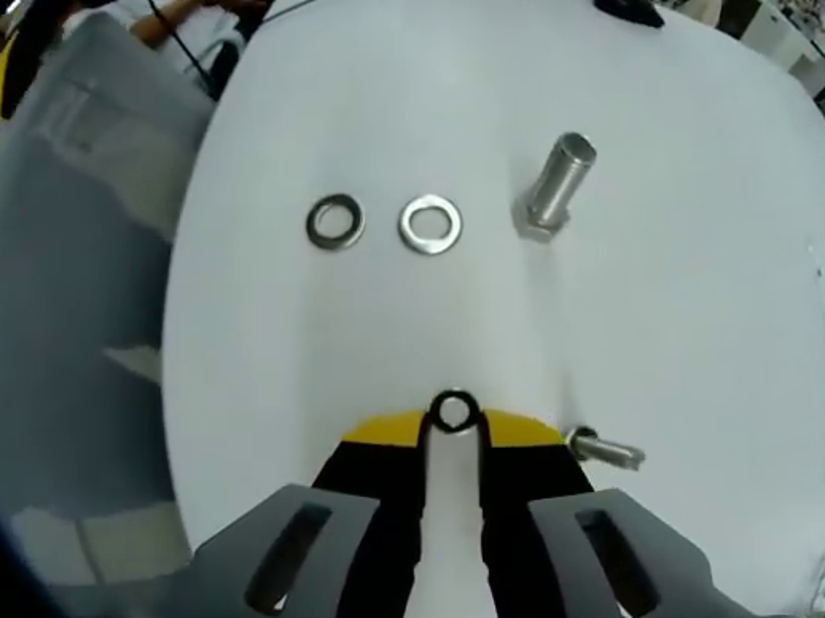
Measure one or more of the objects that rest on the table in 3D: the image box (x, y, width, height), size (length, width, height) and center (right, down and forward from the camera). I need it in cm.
1. silver metal bolt: [513, 132, 84, 110]; [2.5, 2.1, 6.6]; [6.6, -5.6, 14.7] cm

